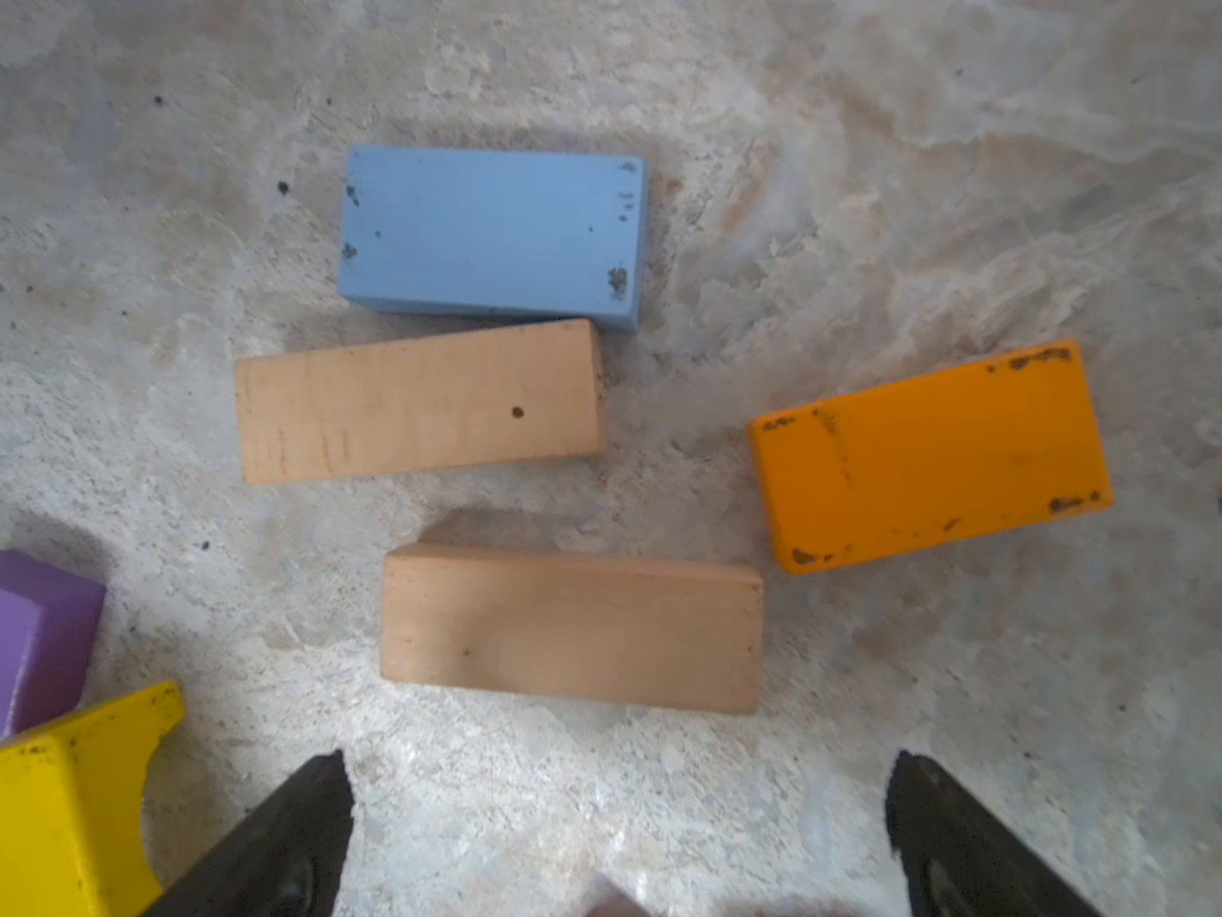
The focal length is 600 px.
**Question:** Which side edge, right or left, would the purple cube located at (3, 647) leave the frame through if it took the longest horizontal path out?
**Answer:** right

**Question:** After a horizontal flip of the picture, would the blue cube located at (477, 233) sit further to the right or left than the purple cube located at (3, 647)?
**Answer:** left

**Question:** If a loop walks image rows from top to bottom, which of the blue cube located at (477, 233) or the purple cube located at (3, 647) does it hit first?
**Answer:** the blue cube

